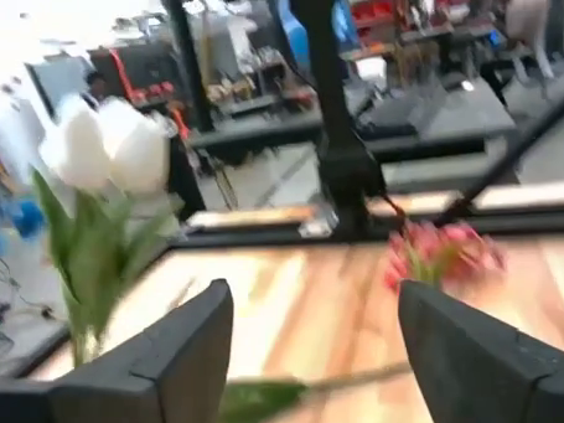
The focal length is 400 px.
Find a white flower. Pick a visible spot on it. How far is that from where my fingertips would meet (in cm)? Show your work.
Where the fingertips would meet: pixel (318, 297), depth ≈ 11.0 cm
White flower: pixel (74, 156), depth ≈ 20.0 cm
Forward = object depth − fingertip depth = 20.0 − 11.0 = 9.0 cm
Right of the fingertips ≈ -11.3 cm
Down from the fingertips ≈ -5.4 cm
Total distance = √(forward² + right² + down²) = √(9.0² + (-11.3)² + (-5.4)²) = 15.4 cm
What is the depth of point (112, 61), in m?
3.917
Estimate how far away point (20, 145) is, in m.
5.217
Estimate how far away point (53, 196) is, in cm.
21.7
